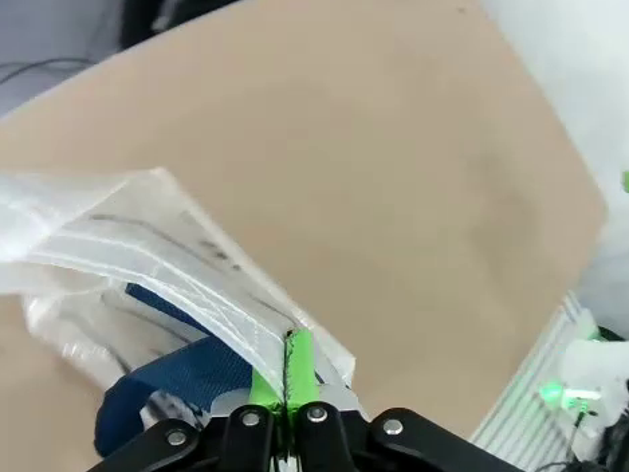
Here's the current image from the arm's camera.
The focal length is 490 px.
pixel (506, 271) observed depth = 62.4 cm
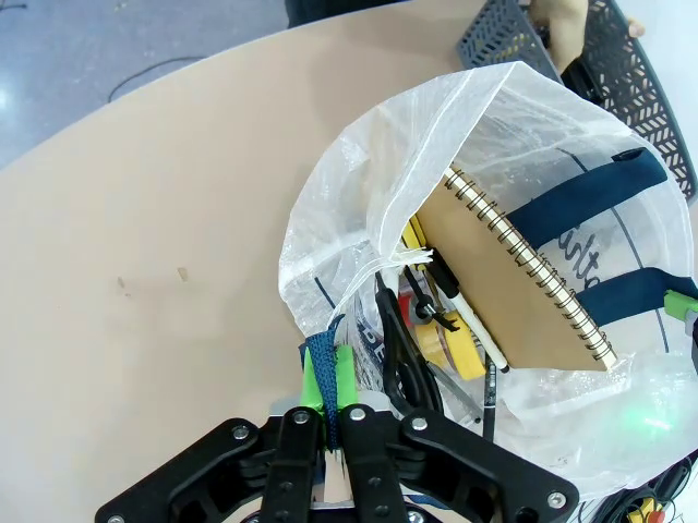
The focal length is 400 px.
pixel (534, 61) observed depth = 28.9 cm
